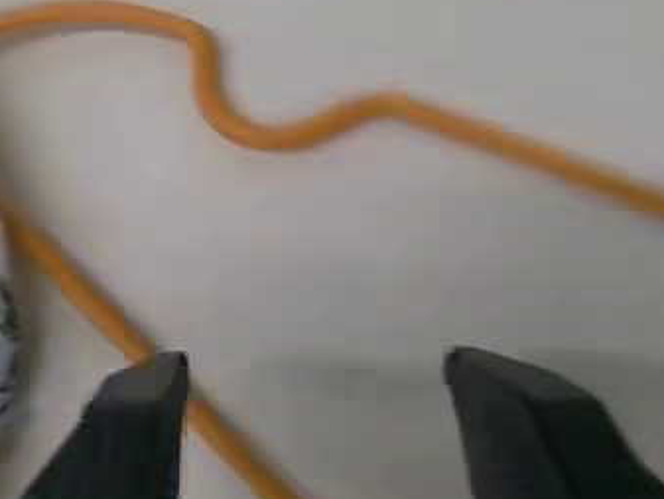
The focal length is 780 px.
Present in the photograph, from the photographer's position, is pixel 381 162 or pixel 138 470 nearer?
pixel 138 470

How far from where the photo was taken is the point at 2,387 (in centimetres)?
12.2

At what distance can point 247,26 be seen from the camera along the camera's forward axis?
145 millimetres

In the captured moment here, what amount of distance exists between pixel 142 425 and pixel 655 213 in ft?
0.30

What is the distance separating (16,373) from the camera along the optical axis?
0.407 feet

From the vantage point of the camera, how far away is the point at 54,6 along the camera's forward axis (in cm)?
14.5

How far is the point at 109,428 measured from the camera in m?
0.07

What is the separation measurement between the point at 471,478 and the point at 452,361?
18mm

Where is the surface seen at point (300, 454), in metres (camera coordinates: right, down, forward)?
(-0.005, 0.032, 0.120)

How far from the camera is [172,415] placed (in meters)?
0.08

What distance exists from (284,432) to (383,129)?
0.180 feet

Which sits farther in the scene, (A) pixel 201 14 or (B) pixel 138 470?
(A) pixel 201 14

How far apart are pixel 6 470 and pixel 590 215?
0.10 meters

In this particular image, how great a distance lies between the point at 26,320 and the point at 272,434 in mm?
47

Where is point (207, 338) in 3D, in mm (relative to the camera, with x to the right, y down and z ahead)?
(-21, 15, 127)

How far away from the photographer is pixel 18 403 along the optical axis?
0.12 metres

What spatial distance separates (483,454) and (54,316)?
0.245 feet

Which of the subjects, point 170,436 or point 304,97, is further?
point 304,97

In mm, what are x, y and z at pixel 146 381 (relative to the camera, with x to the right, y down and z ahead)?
(-21, 15, 87)

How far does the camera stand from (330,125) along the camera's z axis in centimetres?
13.7

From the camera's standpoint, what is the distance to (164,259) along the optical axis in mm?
132
